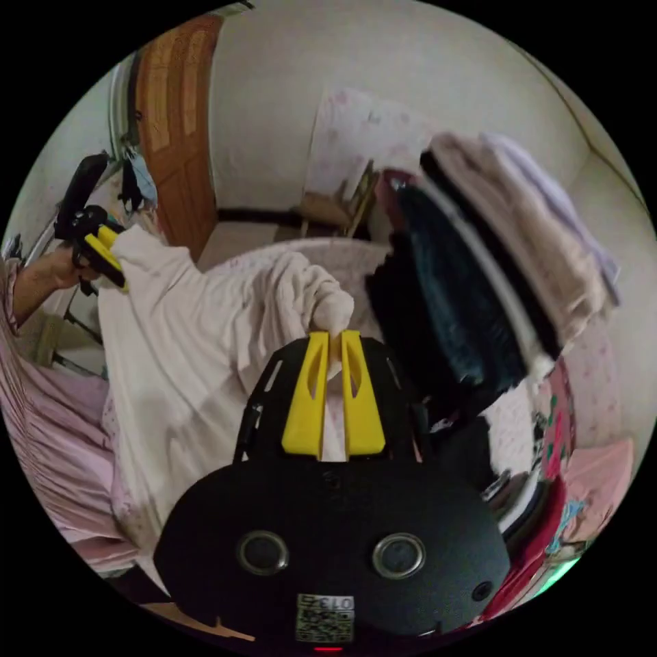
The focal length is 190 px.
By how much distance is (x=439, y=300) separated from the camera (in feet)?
1.252

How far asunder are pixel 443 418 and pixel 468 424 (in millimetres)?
76

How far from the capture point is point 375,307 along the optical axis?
58.4cm

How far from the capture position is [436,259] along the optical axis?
1.155ft

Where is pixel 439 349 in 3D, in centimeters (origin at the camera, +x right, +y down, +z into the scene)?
(25.4, 3.1, 40.7)

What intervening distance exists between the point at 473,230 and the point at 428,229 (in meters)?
0.109

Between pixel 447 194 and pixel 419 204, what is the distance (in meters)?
0.071

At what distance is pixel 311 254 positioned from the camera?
635 millimetres

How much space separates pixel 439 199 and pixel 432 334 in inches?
11.56

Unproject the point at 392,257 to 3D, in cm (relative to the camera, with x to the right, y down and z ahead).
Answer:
(17.0, -21.5, 48.8)

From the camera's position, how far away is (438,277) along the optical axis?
365 millimetres

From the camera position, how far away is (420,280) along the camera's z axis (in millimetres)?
419

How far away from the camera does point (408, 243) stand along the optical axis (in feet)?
1.399

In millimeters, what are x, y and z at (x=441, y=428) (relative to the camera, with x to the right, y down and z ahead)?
(278, 231, 406)

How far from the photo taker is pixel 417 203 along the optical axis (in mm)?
332

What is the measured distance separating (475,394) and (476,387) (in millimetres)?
19

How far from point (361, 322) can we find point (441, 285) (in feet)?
0.844

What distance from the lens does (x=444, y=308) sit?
37.2 centimetres
